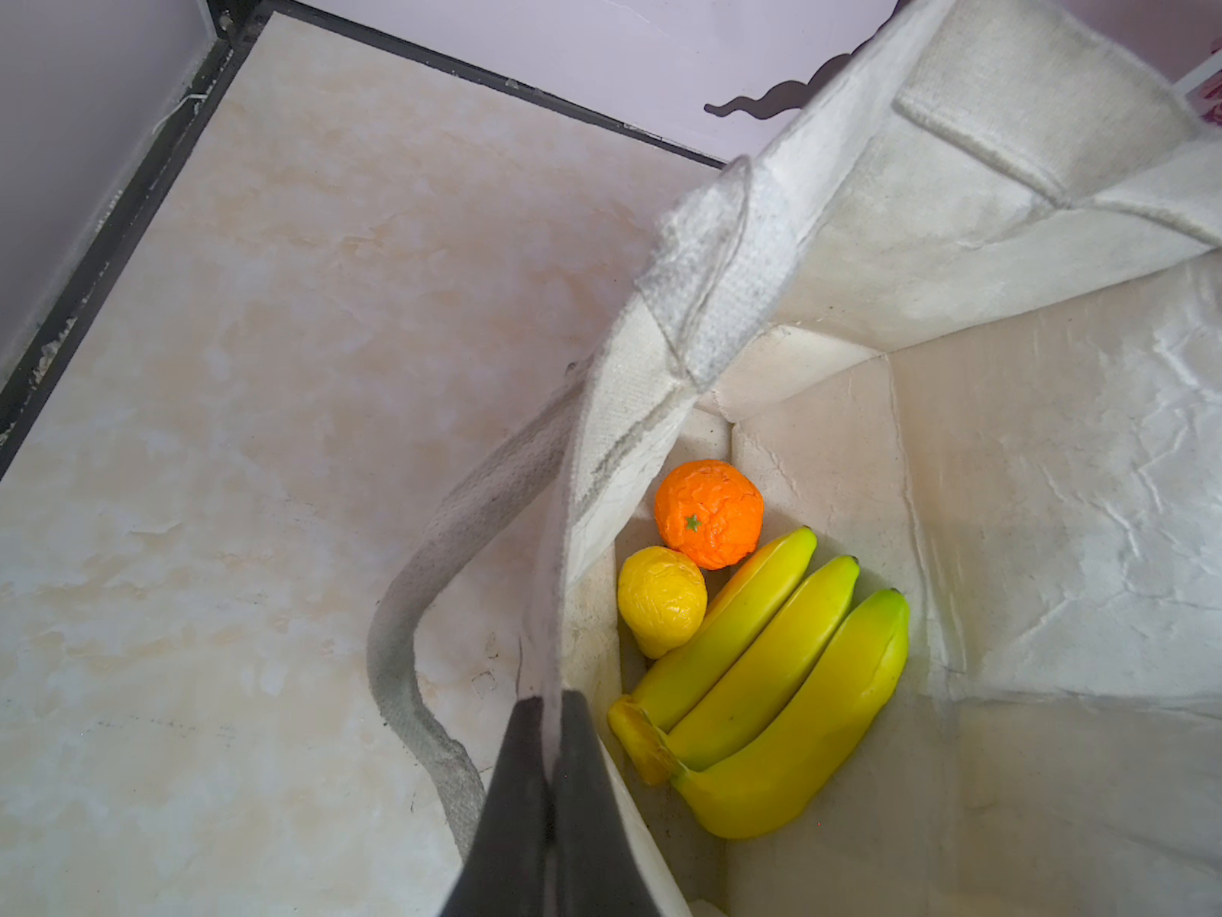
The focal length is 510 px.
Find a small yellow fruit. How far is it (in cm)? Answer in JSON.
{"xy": [660, 584], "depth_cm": 31.0}
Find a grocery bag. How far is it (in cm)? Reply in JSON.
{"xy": [945, 313], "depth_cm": 22.5}
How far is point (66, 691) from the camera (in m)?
0.264
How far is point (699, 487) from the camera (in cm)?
33.3
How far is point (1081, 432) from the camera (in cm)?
21.0
